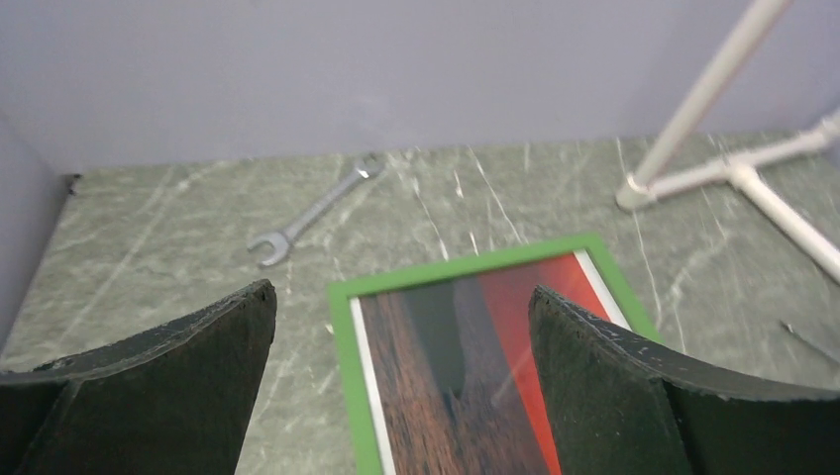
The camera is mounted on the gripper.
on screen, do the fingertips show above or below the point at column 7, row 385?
above
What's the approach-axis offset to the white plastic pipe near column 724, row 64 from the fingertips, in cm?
30.6 centimeters
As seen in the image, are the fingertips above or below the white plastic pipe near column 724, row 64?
below
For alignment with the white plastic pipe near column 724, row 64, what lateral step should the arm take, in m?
right by 0.295 meters
